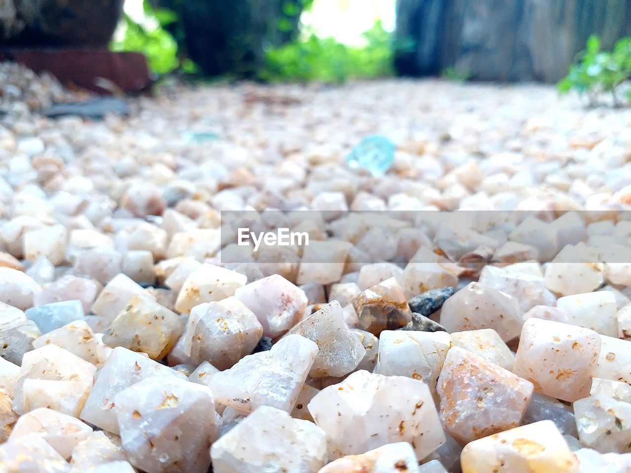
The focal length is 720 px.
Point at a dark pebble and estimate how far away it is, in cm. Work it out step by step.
Position in the image: (430, 301)
Edges: (410, 309), (453, 290)
Span in the image = sqrt((453 - 410)^2 + (309 - 290)^2) = 47 px
Physical span: about 1.2 cm
Distance from the camera = focal length * physical span / span in the image = 720 * 1.2 / 47 = 18.4 cm
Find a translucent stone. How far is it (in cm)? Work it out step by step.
Position in the image: (376, 415)
Edges: (310, 411), (438, 419)
Span in the image = sqrt((438 - 310)^2 + (419 - 411)^2) = 128 px
Physical span: about 2.5 cm
Distance from the camera = focal length * physical span / span in the image = 720 * 2.5 / 128 = 14.1 cm
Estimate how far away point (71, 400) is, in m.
0.147
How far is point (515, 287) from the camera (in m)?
0.180
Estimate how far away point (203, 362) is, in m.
0.159
